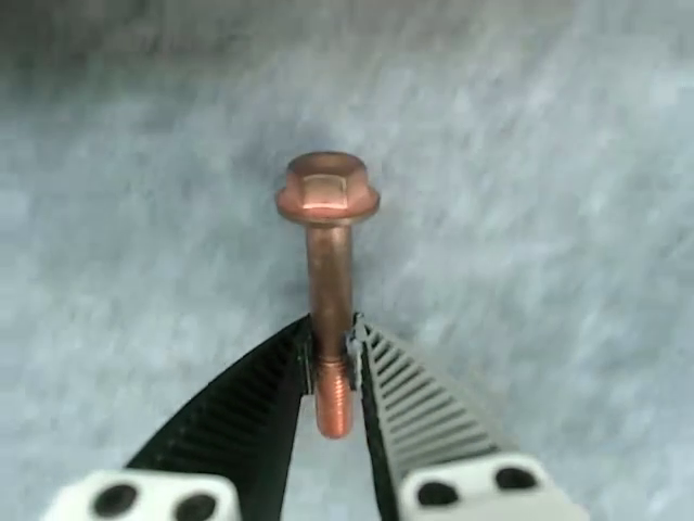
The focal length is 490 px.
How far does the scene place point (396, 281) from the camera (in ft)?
0.41

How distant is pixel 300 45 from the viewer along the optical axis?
97 mm

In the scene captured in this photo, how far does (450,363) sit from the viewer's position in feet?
0.45

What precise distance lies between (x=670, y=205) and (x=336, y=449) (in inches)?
4.64

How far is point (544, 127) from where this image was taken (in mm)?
103

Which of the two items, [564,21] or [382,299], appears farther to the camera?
[382,299]

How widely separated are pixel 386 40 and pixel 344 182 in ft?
0.10

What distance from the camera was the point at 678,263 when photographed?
0.12 meters

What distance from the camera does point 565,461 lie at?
15.8 centimetres

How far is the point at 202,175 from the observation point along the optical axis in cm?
11.3

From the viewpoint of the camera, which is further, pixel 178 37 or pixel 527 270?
pixel 527 270

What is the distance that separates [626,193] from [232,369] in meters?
0.10

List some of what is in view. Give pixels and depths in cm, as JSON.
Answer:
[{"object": "copper bolt", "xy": [328, 262], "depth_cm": 10.8}]

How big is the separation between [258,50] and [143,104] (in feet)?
0.09

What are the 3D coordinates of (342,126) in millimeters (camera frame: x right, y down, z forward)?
(-1, -29, 105)

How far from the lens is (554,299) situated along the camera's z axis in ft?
0.41

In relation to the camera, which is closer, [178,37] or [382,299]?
[178,37]

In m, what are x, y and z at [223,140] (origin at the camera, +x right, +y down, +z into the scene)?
(-0.027, -0.026, 0.109)
